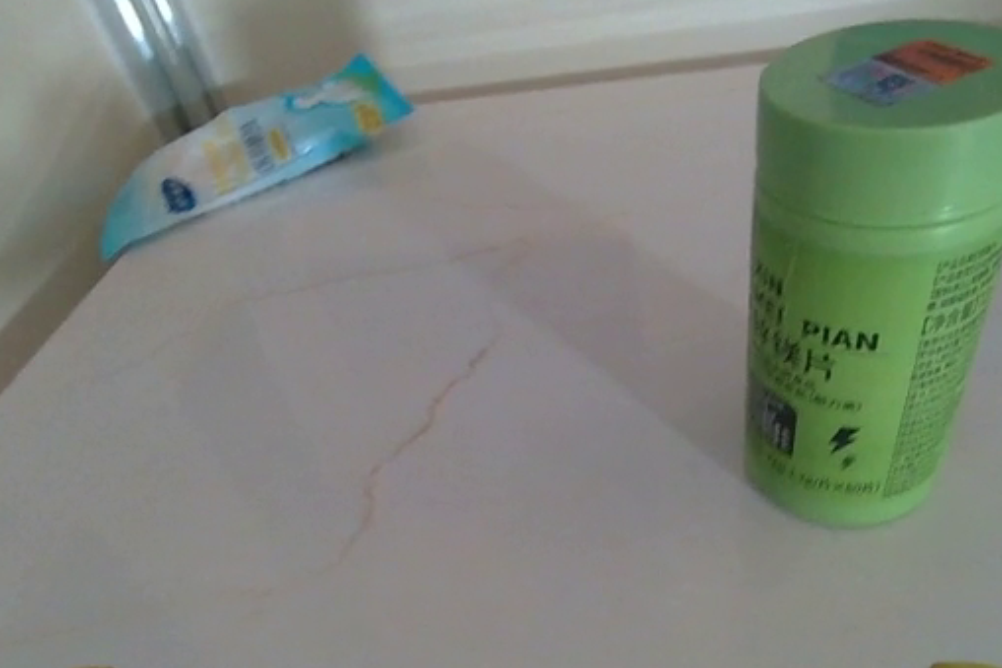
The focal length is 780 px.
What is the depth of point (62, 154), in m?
0.412
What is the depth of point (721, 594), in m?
0.191
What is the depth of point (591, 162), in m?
0.361
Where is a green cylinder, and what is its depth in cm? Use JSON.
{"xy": [898, 129], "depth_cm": 12.8}
